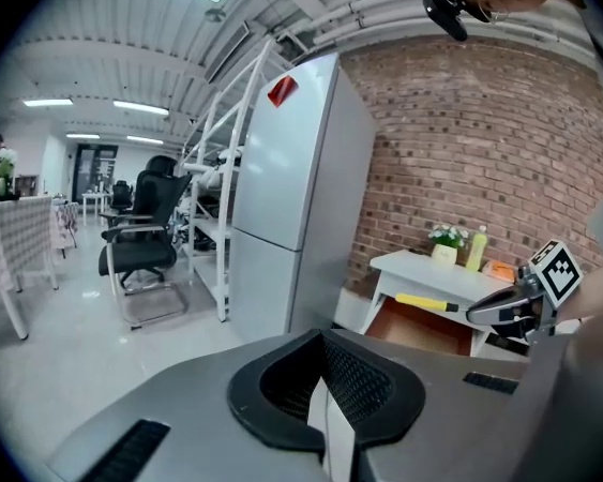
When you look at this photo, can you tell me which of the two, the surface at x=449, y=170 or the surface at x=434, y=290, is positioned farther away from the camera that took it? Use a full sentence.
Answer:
As for the surface at x=449, y=170 and the surface at x=434, y=290, the farther away is the surface at x=449, y=170.
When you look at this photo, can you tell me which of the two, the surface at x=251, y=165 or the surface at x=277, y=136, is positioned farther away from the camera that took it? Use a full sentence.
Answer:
As for the surface at x=251, y=165 and the surface at x=277, y=136, the farther away is the surface at x=251, y=165.
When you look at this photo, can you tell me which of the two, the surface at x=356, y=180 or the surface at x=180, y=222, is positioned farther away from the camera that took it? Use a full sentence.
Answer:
As for the surface at x=356, y=180 and the surface at x=180, y=222, the farther away is the surface at x=180, y=222.
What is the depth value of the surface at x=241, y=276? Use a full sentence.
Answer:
The camera is separated from the surface at x=241, y=276 by 84.5 centimeters.
